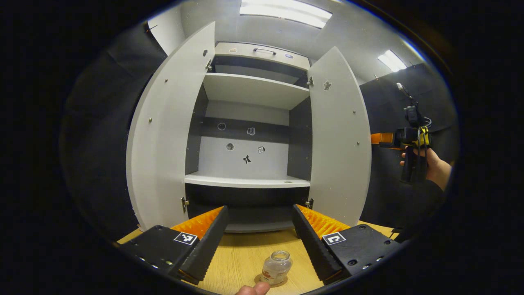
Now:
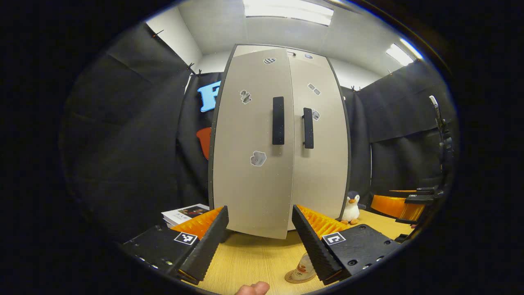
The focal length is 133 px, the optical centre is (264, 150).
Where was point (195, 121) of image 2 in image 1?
hidden
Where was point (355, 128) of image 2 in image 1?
hidden
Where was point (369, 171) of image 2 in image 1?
hidden
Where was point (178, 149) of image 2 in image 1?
hidden
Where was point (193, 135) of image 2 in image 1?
hidden
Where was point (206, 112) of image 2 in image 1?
hidden
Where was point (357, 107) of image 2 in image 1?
hidden
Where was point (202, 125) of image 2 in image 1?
hidden
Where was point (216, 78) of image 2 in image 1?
hidden
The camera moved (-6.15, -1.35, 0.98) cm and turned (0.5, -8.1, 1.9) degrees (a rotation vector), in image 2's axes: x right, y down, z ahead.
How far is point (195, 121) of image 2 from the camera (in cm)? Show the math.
In image 1: hidden, so can't triangulate
Depth ≈ 81.6 cm
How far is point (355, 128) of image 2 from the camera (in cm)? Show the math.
In image 1: hidden, so can't triangulate
Depth ≈ 85.5 cm
